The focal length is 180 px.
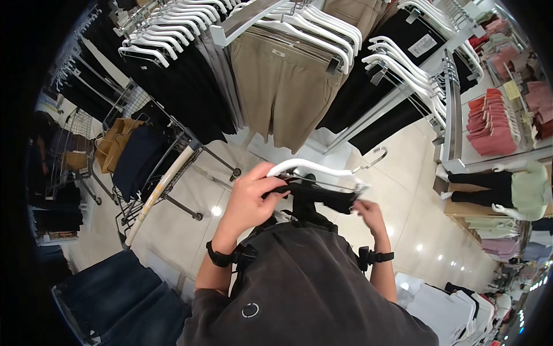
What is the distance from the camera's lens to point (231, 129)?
100.2 centimetres

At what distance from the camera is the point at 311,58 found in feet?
1.147

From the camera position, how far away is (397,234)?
158.4 cm

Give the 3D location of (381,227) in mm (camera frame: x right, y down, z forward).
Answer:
(240, 137, 448)

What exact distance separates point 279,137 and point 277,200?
0.648m

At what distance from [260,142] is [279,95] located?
0.898 m

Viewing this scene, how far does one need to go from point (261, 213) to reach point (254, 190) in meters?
0.040

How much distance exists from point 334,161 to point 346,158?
0.144 metres

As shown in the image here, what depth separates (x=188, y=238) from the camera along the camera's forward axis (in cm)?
112.9

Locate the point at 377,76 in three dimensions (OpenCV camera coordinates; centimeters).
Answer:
(20.9, -26.5, 36.5)

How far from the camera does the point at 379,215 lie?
47.0 centimetres

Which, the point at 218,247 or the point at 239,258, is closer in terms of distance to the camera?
the point at 218,247

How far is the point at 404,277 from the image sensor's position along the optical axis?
65.22 inches

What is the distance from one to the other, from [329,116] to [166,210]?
133.6cm

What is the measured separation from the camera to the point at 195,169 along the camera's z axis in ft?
4.479

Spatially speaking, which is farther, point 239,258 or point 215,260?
point 239,258

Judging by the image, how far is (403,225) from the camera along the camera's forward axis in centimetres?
160.1

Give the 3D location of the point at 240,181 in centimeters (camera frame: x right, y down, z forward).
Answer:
(-8.8, 0.3, 27.0)

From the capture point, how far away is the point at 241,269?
33.4 cm

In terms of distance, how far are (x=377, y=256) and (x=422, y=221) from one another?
1.862 metres
